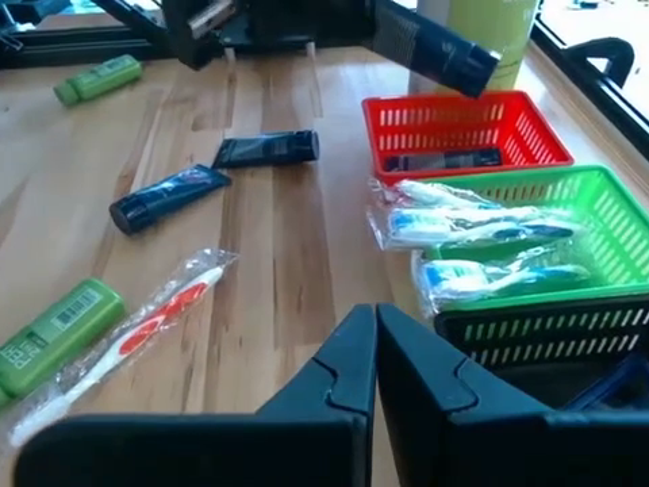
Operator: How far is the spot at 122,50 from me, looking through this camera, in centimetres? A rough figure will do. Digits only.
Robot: 58
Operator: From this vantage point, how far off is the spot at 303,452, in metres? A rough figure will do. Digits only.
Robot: 0.04
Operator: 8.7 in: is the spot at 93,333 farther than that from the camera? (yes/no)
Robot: Yes.
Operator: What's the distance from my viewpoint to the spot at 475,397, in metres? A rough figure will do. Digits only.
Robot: 0.06
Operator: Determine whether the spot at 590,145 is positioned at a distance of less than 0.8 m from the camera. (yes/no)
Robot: Yes.
